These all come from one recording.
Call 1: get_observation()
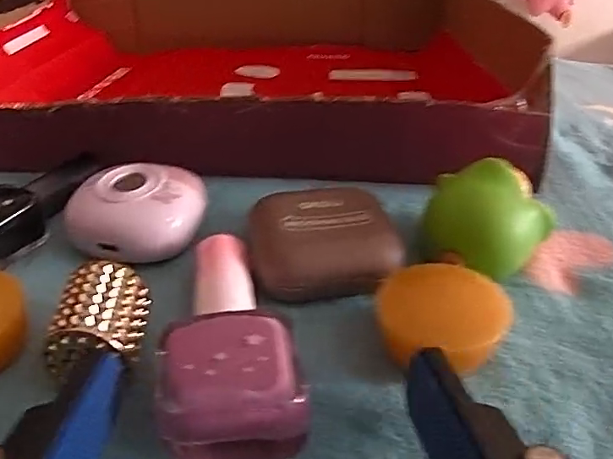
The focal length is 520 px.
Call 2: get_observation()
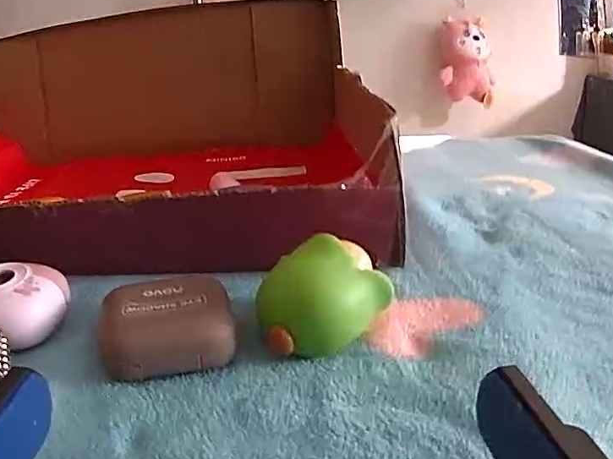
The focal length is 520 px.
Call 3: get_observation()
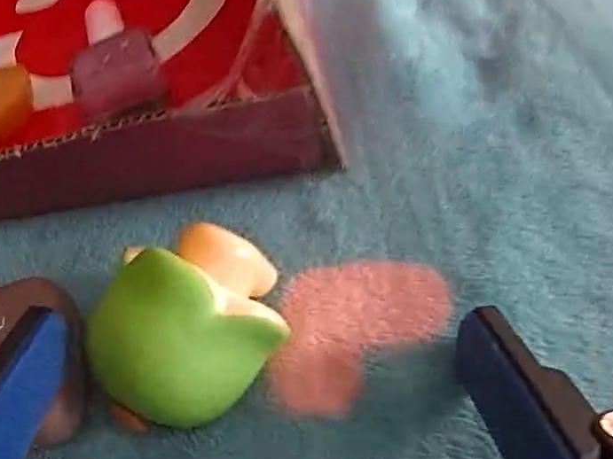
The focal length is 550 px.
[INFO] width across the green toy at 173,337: 1.5 in
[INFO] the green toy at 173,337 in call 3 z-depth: 4.2 in
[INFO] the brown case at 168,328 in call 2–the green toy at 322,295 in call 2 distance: 2.0 in
